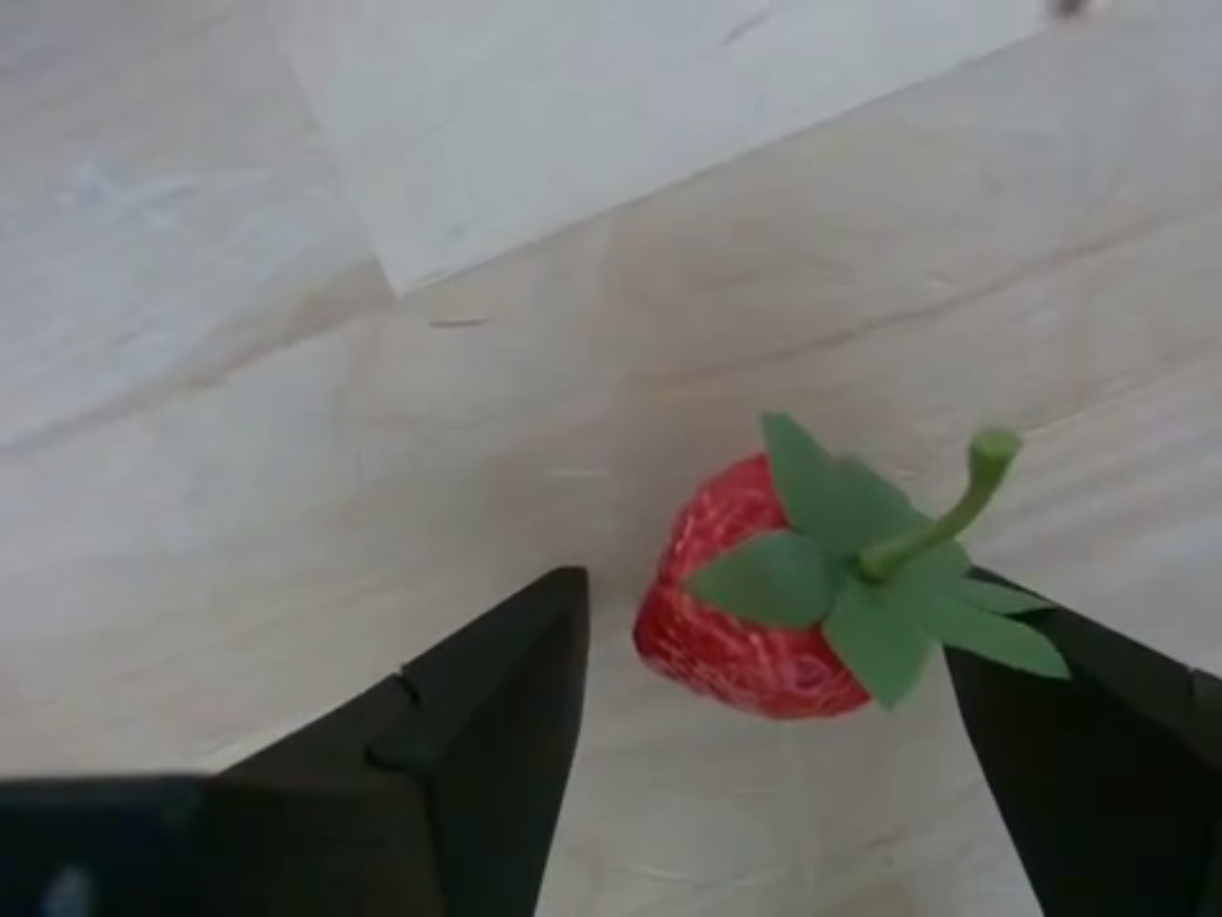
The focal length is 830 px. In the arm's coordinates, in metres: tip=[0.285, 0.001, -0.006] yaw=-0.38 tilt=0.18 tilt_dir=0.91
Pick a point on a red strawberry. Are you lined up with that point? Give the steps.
Red strawberry: pixel (772, 671)
Where the gripper would land: (772, 610)
Gap right in the image ≈ -0.001 m
Gap up in the image ≈ -0.002 m
Image right, in the arm's axes = (cos(yaw), sin(yaw)) = (cos(-0.38), sin(-0.38)) = (0.929, -0.371)
Image up, in the arm's axes = (-sin(yaw), cos(yaw)) = (0.371, 0.929)
Move = gap right × image right + gap up × image up = -0.001 × (0.929, -0.371) + (-0.002) × (0.371, 0.929) = (-0.002, -0.001) m
New position = tip + move = (0.285, 0.001) + (-0.002, -0.001) = (0.283, 0.000) m
Distance to move = √((-0.002)² + (-0.001)²) = 0.002 m
Lined up (within 0.02 m)? 0.002 < 0.02, so yes
